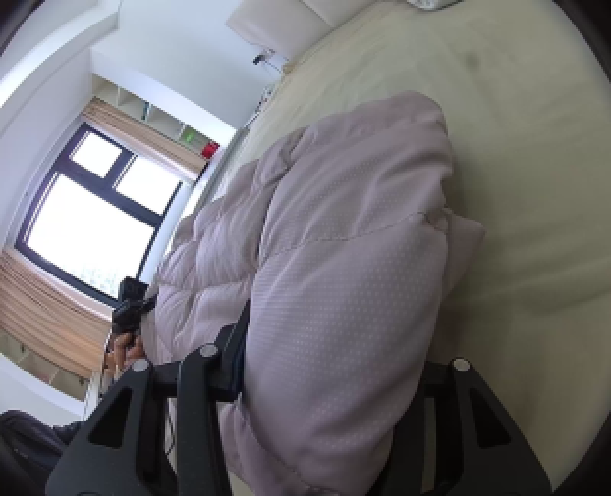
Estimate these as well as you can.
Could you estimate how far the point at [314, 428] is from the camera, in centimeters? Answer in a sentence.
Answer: The depth is 5 centimetres.
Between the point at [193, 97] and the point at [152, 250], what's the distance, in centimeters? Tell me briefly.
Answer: Roughly 162 centimetres in a straight line.
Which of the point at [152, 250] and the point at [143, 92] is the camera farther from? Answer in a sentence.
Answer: I'd go with the point at [152, 250].
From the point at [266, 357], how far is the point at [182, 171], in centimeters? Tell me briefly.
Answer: Best guess: 273 centimetres.
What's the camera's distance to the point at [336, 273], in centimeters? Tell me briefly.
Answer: Depth: 7 centimetres.
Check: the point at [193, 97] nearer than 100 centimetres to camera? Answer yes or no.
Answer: no
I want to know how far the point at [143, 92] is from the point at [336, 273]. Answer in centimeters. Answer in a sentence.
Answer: It's about 256 centimetres.
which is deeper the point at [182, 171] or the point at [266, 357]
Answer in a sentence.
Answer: It would be the point at [182, 171].
